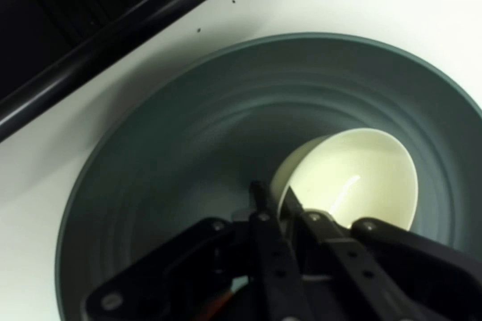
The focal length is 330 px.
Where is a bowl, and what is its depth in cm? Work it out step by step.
Pixel: (363, 174)
Edges: (274, 175), (417, 179)
Apparent size = √((417 − 274)² + (179 − 175)²) = 143 px
True size ≈ 7.1 cm
Depth = focal length × true size ÷ apparent size = 330 × 7.1 ÷ 143 = 16.4 cm
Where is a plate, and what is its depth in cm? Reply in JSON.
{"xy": [171, 147], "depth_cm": 17.3}
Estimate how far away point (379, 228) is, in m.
0.12
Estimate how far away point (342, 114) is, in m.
0.18
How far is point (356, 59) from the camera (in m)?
0.15
